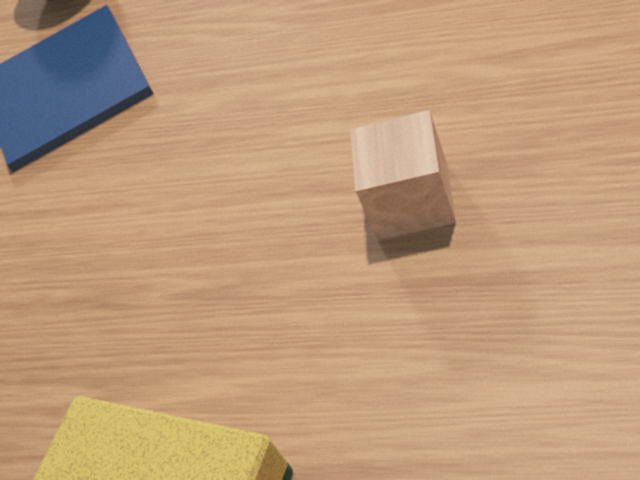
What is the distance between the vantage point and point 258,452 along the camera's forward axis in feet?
1.258

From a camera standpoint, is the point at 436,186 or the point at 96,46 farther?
the point at 96,46

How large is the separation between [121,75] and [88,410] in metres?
0.227

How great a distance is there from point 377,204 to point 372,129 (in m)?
0.035

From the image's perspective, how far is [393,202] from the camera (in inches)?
17.46

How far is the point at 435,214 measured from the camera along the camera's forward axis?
0.451 meters

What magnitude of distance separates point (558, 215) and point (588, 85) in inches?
2.94

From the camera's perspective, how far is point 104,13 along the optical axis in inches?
24.33

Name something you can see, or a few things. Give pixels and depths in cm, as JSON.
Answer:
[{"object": "tile", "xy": [66, 87], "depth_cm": 58.7}]

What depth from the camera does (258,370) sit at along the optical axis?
44.2 centimetres

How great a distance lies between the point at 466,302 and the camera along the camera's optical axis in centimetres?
43.1

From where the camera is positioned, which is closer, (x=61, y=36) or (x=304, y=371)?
(x=304, y=371)

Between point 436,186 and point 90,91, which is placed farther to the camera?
point 90,91

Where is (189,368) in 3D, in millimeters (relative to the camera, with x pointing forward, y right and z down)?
(454, -57, 56)

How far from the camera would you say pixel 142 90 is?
566mm

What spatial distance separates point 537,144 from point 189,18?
23.4 cm

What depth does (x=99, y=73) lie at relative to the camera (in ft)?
1.921

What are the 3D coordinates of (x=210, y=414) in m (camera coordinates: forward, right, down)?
(0.437, -0.046, 0.073)
